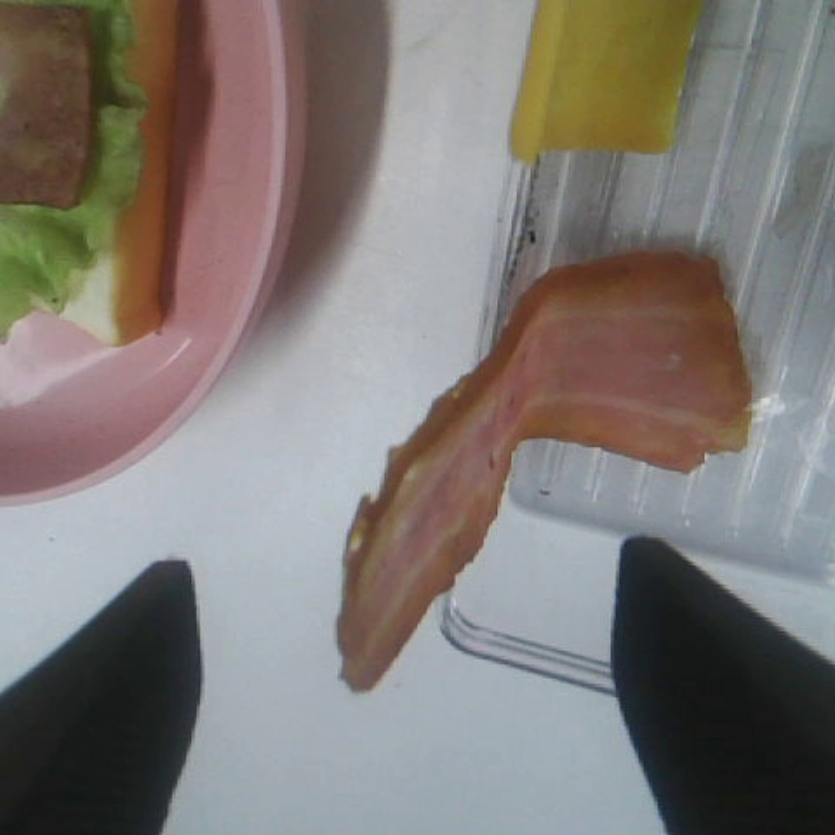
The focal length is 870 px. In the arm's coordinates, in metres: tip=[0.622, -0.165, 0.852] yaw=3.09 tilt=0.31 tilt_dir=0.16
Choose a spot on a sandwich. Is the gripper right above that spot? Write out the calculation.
Sandwich: at (4, 126)
Going straight down, the gripper lands at: (421, 545)
Error right in the image ≈ -0.111 m
Error up in the image ≈ 0.048 m
Image right, in the arm's axes = (cos(yaw), sin(yaw)) = (cos(3.09), sin(3.09)) = (-0.999, 0.052)
Image up, in the arm's axes = (-sin(yaw), cos(yaw)) = (-0.052, -0.999)
Move = error right × image right + error up × image up = -0.111 × (-0.999, 0.052) + 0.048 × (-0.052, -0.999) = (0.108, -0.054) m
Target = tip + move = (0.622, -0.165) + (0.108, -0.054) = (0.730, -0.219) m
Distance to move = √(0.108² + (-0.054)²) = 0.121 m
Lined up (within 0.02 m)? 0.121 ≥ 0.02, so no
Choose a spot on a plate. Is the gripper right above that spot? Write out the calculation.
Plate: at (35, 416)
Going straight down, the gripper lands at: (421, 545)
Error right in the image ≈ -0.128 m
Error up in the image ≈ -0.032 m, ignoring height (the point only appears above the landing spot because of the viewpoint)
Image right, in the arm's axes = (cos(yaw), sin(yaw)) = (cos(3.09), sin(3.09)) = (-0.999, 0.052)
Image up, in the arm's axes = (-sin(yaw), cos(yaw)) = (-0.052, -0.999)
Move = error right × image right + error up × image up = -0.128 × (-0.999, 0.052) + (-0.032) × (-0.052, -0.999) = (0.130, 0.025) m
Target = tip + move = (0.622, -0.165) + (0.130, 0.025) = (0.752, -0.140) m
Distance to move = √(0.130² + 0.025²) = 0.132 m
Lined up (within 0.02 m)? 0.132 ≥ 0.02, so no
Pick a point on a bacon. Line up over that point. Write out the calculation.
Bacon: at (616, 355)
Going straight down, the gripper lands at: (421, 545)
Error right in the image ≈ 0.025 m
Error up in the image ≈ 0.006 m
Image right, in the arm's axes = (cos(yaw), sin(yaw)) = (cos(3.09), sin(3.09)) = (-0.999, 0.052)
Image up, in the arm's axes = (-sin(yaw), cos(yaw)) = (-0.052, -0.999)
Move = error right × image right + error up × image up = 0.025 × (-0.999, 0.052) + 0.006 × (-0.052, -0.999) = (-0.025, -0.005) m
Target = tip + move = (0.622, -0.165) + (-0.025, -0.005) = (0.597, -0.170) m
Distance to move = √((-0.025)² + (-0.005)²) = 0.025 m
Already lined up (within 0.02 m)? 0.025 ≥ 0.02, so no
